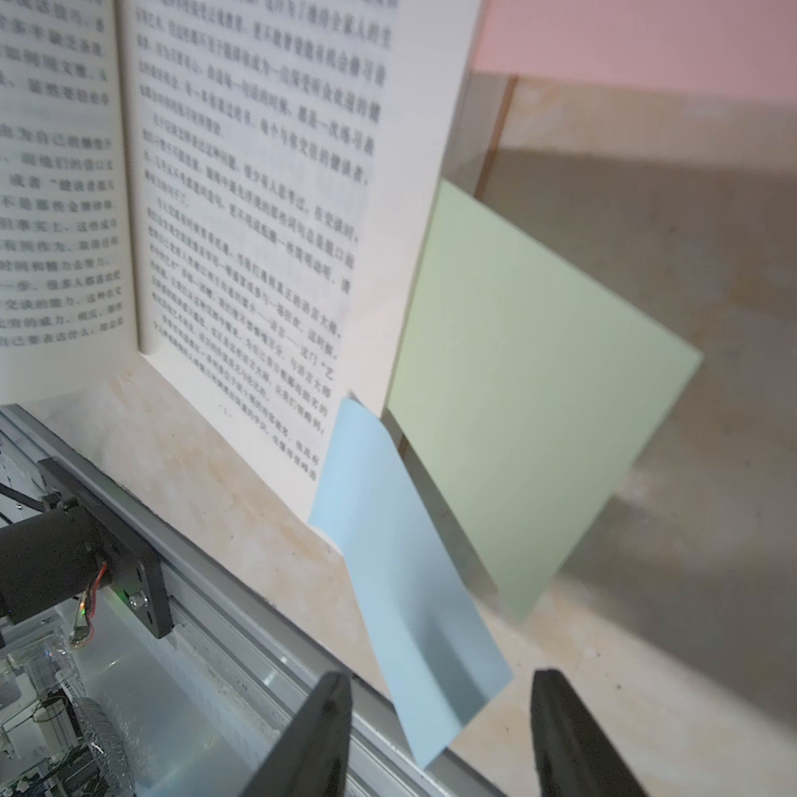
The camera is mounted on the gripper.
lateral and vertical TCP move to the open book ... left 55 mm, then up 80 mm
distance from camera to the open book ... 125 mm
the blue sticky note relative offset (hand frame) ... left 13 mm, then up 4 mm, then forward 28 mm
